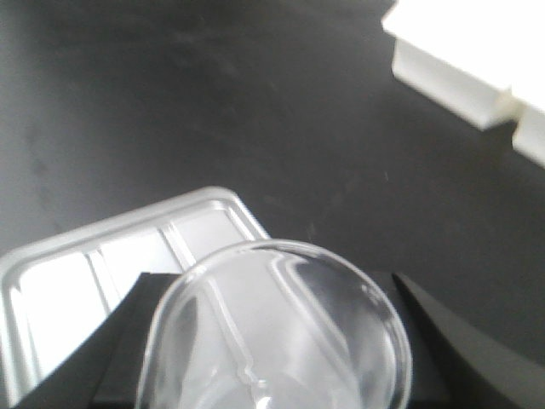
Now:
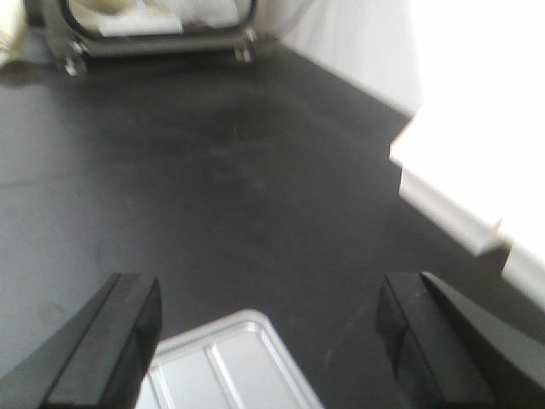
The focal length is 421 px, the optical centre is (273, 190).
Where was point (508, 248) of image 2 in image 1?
[521, 117]
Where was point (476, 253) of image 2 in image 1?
[483, 126]
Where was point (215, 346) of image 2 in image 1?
[173, 227]
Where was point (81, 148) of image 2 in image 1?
[17, 35]
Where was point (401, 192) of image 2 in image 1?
[396, 71]
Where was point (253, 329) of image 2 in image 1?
[220, 208]
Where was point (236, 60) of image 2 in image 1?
out of view
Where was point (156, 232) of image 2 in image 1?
[104, 114]
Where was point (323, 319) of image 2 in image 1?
[304, 196]
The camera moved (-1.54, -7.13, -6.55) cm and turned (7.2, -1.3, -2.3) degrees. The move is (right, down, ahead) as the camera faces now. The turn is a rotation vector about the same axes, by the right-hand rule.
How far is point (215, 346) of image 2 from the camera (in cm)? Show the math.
Match in image 1: (173, 227)
Lens distortion: small
Without the rotation = (173, 227) rotated by (-7.2, 1.3, 2.3) degrees = (179, 277)
Disparity in y = 277 - 346 = -69 px
Pixels from centre = 277 - 190 = 87 px
Depth = (focal length × move down - pixels from centre × move ahead) / disparity = (421 × (-7.13) - 87 × (-6.55)) / (-69) = (-3001.73 - (-569.85)) / (-69) = -2431.88 / (-69) = 35.2 cm
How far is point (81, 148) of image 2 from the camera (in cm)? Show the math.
Match in image 1: (17, 35)
Lens distortion: small
Without the rotation = (17, 35) rotated by (-7.2, 1.3, 2.3) degrees = (44, 85)
Disparity in y = 85 - 148 = -63 px
Pixels from centre = 85 - 190 = -105 px
Depth = (focal length × move down - pixels from centre × move ahead) / disparity = (421 × (-7.13) - (-105) × (-6.55)) / (-63) = (-3001.73 - 687.75) / (-63) = -3689.48 / (-63) = 58.6 cm
